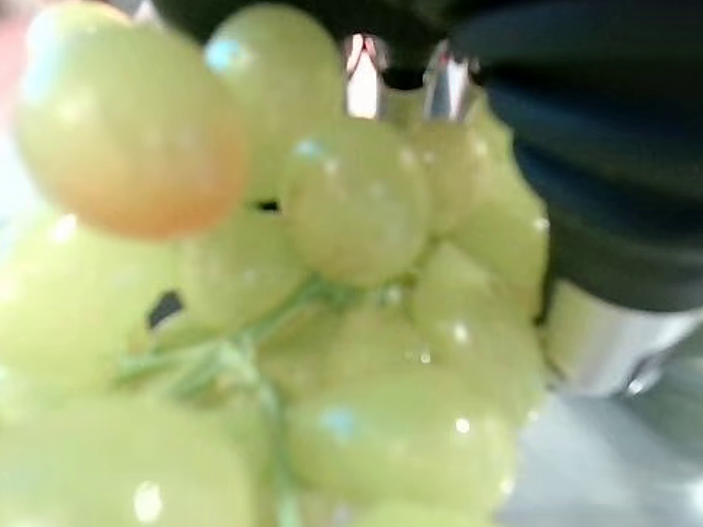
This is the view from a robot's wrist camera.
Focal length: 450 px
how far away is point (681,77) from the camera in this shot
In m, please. 0.040 m
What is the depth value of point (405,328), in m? 0.086 m
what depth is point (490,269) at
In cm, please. 10.0 cm
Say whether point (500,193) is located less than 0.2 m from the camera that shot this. yes
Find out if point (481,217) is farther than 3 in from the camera yes
